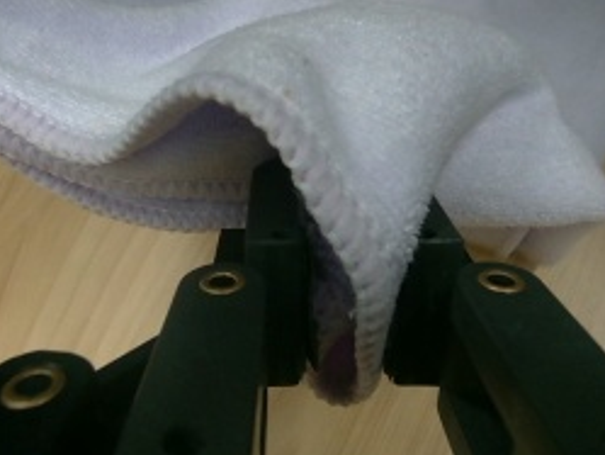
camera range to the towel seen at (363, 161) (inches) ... 3.2
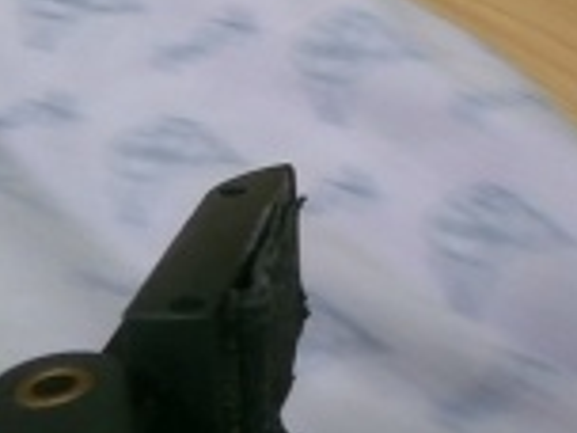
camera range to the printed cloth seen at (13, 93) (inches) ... 8.8
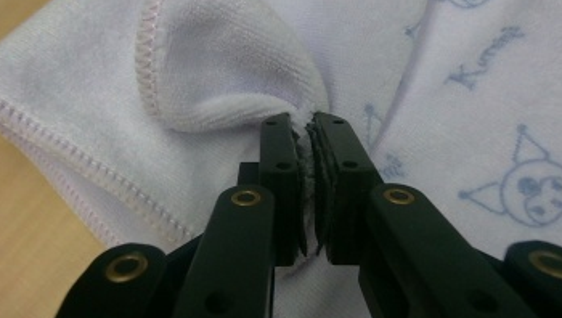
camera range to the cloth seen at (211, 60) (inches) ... 4.9
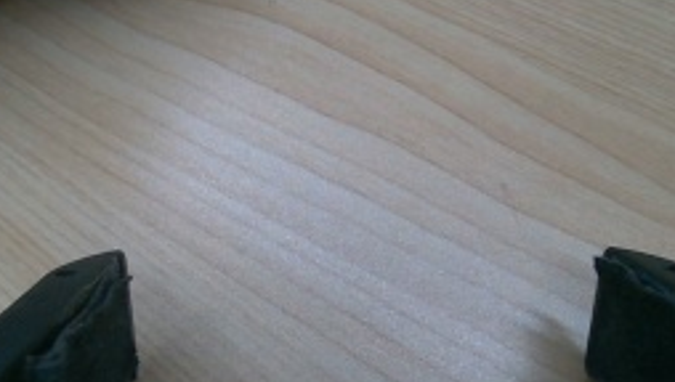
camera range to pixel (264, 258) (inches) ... 4.6
